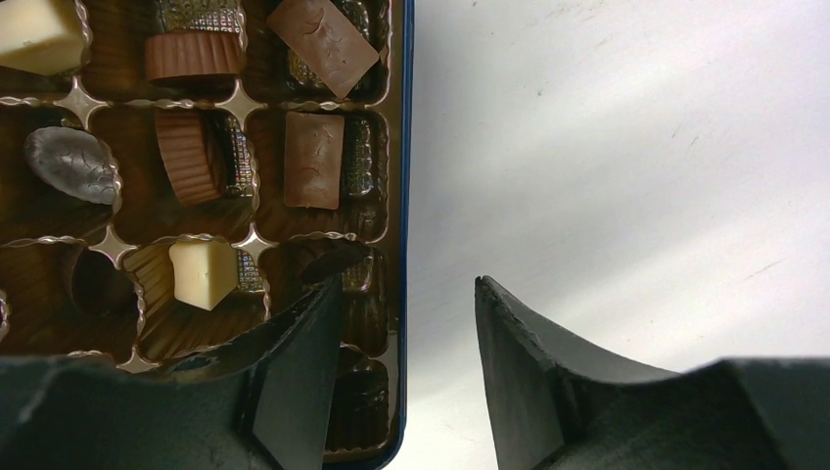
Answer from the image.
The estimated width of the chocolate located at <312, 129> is 2.1 centimeters.
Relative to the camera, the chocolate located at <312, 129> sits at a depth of 15.1 centimeters.
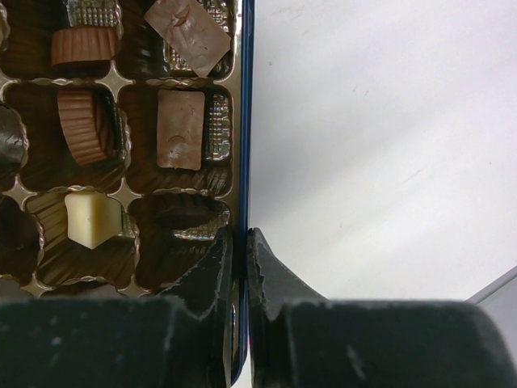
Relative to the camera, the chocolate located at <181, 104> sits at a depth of 15.7 centimeters.
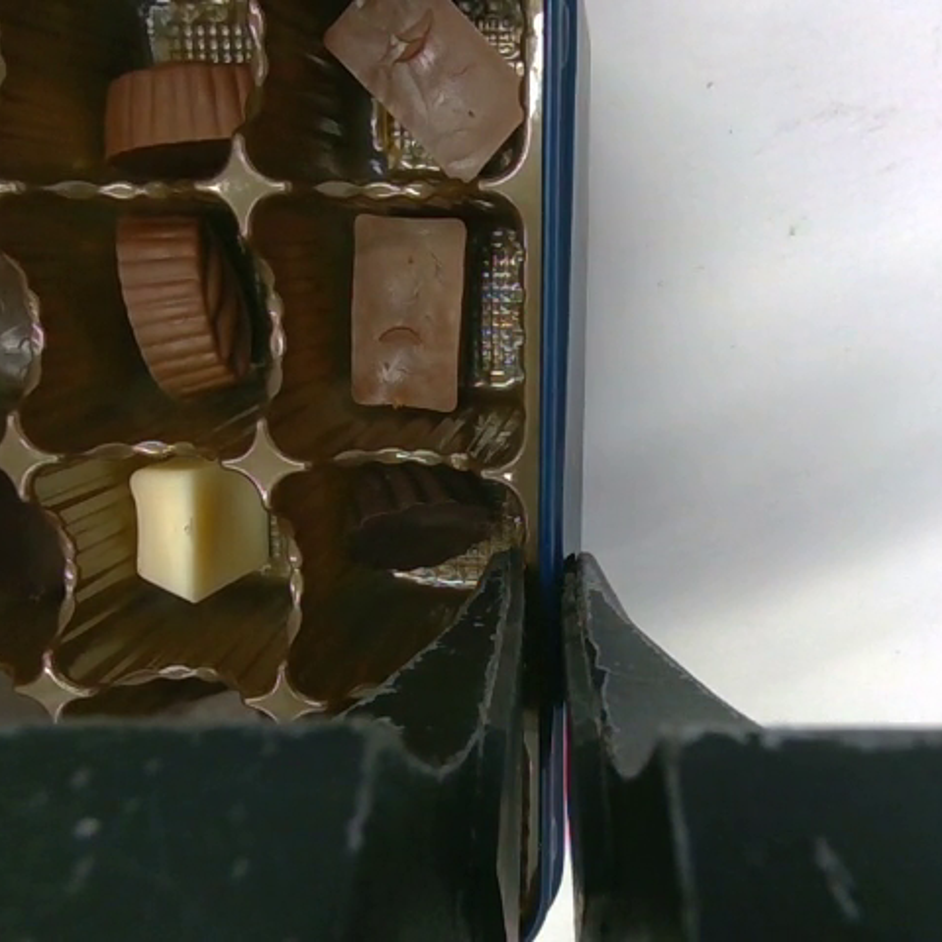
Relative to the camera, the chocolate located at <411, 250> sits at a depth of 16.1 centimeters.
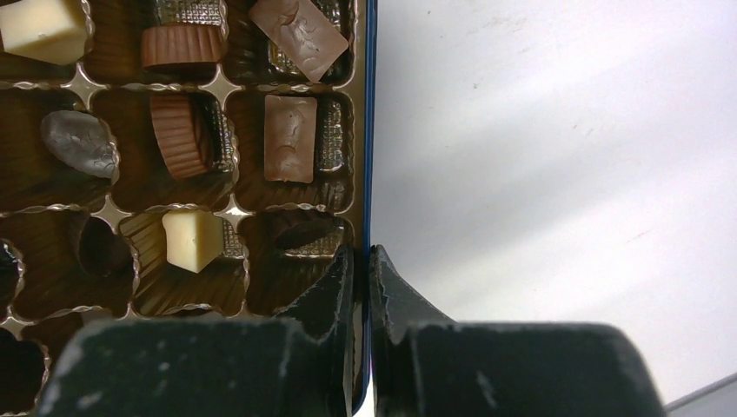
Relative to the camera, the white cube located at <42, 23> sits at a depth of 13.2 centimeters.
